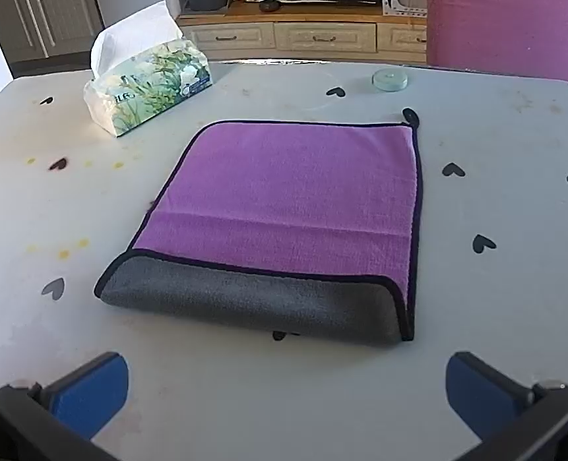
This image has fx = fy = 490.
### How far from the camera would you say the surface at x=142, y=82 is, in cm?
64.4 cm, roughly.

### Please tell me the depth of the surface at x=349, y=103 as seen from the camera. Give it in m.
About 0.658 m from the camera.

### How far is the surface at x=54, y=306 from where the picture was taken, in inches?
18.2 in.

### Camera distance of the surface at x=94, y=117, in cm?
I'd estimate 67.9 cm.

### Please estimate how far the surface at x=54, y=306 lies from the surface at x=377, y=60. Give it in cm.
Around 205.4 cm, point to point.

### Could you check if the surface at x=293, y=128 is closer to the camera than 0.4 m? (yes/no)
No.

